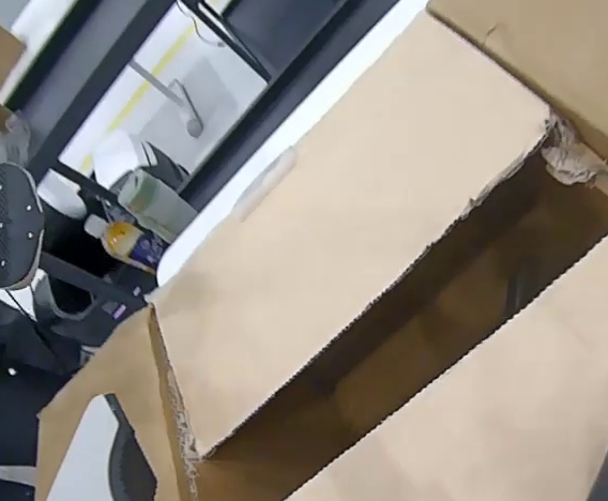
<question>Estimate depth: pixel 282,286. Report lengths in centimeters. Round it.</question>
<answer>26</answer>
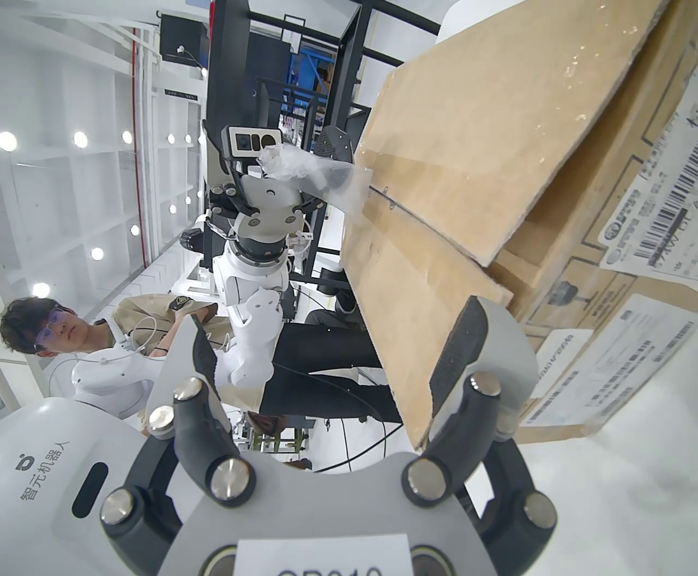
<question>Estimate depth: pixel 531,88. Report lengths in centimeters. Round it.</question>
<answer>10</answer>
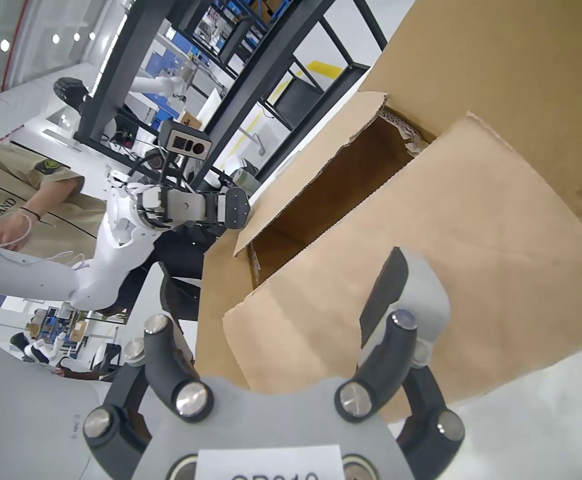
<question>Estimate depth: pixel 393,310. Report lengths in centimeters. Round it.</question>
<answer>7</answer>
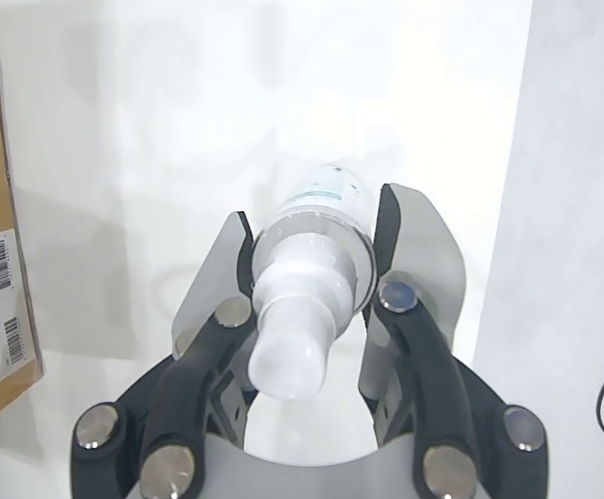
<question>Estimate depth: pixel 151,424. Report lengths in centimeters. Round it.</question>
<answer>7</answer>
